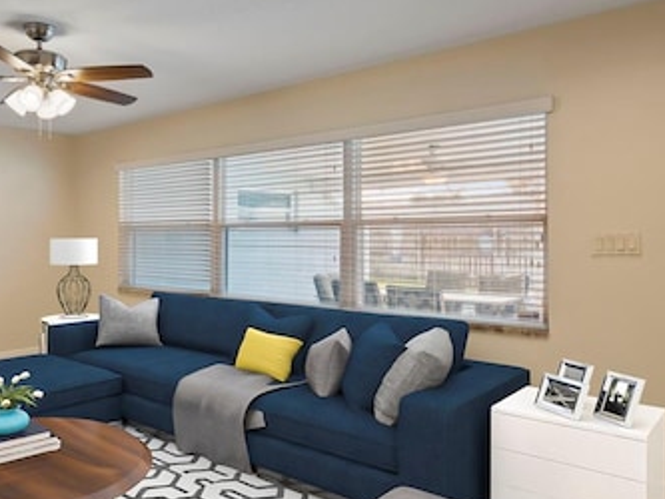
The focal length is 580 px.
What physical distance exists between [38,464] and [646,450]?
245 cm

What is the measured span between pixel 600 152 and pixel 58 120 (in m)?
5.03

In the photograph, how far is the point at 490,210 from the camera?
3758mm

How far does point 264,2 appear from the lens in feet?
9.90

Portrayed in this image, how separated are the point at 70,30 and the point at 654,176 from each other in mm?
3284

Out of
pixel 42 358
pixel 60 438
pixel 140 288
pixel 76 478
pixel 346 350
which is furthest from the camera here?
pixel 140 288

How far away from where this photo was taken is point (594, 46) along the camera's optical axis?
134 inches

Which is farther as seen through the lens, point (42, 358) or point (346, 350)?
point (42, 358)

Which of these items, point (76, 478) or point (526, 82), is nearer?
point (76, 478)

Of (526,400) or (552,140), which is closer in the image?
(526,400)

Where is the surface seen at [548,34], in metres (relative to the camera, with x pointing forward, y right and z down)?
(3.54, 1.21, -1.23)

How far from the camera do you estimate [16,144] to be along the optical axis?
5999mm

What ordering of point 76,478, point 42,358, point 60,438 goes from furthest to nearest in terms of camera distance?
point 42,358 > point 60,438 > point 76,478

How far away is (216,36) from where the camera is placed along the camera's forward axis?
3.47m

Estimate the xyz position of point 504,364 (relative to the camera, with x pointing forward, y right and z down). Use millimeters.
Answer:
(3663, 997, 686)

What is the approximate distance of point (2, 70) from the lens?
3901mm

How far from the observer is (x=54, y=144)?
639cm

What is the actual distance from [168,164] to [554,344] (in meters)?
3.76

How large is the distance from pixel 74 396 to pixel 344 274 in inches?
81.2

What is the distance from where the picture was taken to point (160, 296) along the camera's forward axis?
4876 millimetres

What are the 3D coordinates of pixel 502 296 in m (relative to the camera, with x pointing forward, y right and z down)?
(3.73, 1.00, 0.28)

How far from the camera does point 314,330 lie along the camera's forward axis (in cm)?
387

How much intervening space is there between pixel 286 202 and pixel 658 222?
2512 mm
